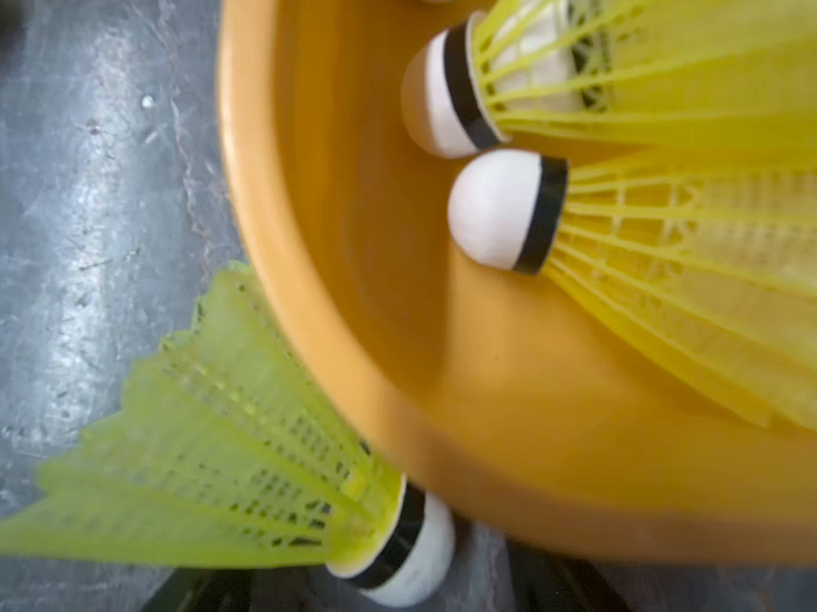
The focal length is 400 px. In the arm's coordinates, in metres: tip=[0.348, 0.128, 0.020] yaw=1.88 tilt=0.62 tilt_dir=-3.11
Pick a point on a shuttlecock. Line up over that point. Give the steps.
Shuttlecock: at (752, 266)
Spot straight below the gripper: (383, 528)
Offset right in the image ≈ 0.057 m
Offset up in the image ≈ 0.053 m
Image right, in the arm's axes = (cos(yaw), sin(yaw)) = (cos(1.88), sin(1.88)) = (-0.304, 0.953)
Image up, in the arm's axes = (-sin(yaw), cos(yaw)) = (-0.953, -0.304)
Move = offset right × image right + offset up × image up = 0.057 × (-0.304, 0.953) + 0.053 × (-0.953, -0.304) = (-0.068, 0.038) m
Goal = tip + move = (0.348, 0.128) + (-0.068, 0.038) = (0.280, 0.166) m
Distance to move = √((-0.068)² + 0.038²) = 0.078 m
Lined up before the move (within 0.02 m)? 0.078 ≥ 0.02, so no
